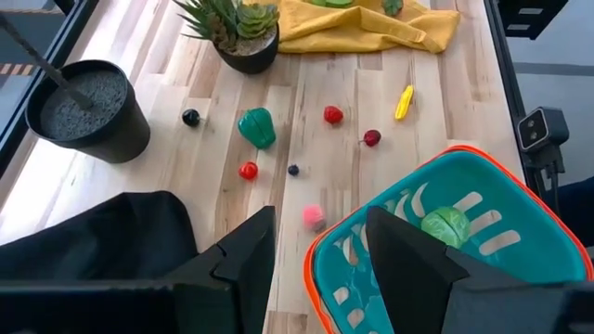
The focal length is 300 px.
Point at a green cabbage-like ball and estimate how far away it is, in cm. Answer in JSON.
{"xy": [446, 223], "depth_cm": 33.5}
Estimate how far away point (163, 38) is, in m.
0.53
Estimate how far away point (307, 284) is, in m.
0.27
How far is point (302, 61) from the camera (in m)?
0.50
